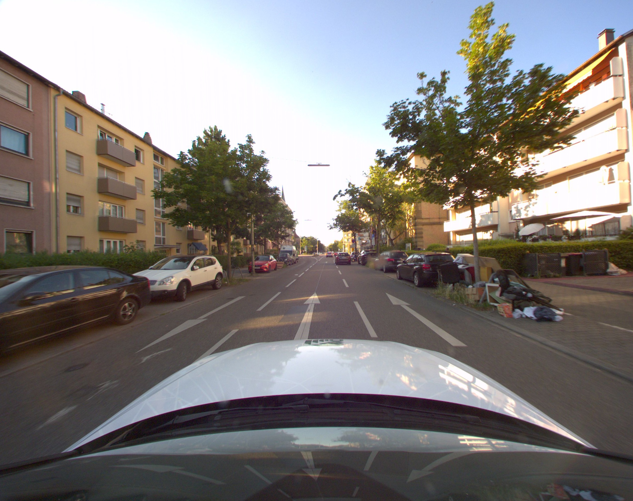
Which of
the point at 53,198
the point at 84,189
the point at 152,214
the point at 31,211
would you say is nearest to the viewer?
the point at 31,211

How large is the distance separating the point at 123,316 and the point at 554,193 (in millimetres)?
24572

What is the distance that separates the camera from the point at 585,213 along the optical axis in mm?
13214

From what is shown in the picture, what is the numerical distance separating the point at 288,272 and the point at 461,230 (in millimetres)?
21936

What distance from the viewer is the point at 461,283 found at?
7439 millimetres

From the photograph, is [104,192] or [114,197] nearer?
[104,192]

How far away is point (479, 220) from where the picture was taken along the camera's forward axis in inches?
912

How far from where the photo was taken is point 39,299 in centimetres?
401

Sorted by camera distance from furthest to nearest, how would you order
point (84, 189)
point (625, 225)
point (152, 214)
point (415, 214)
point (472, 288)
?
point (415, 214)
point (152, 214)
point (84, 189)
point (625, 225)
point (472, 288)

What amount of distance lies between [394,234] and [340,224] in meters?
8.03

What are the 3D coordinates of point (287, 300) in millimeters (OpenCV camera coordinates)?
(-1069, 1636, 7665)

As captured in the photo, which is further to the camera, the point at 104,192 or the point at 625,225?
the point at 104,192

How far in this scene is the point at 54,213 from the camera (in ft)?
47.7

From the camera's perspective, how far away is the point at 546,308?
5271 millimetres

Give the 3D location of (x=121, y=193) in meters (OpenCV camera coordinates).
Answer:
(-15.41, -4.22, 18.26)

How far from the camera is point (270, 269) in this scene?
64.5 ft

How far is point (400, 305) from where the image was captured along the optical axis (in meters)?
6.65

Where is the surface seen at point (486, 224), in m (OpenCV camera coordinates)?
(15.62, -2.29, 22.32)

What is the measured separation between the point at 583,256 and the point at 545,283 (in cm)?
318

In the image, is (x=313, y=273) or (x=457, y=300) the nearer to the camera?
(x=457, y=300)

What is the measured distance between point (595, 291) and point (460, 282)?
455 centimetres

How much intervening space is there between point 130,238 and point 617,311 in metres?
27.3

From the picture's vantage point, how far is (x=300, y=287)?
34.5 ft
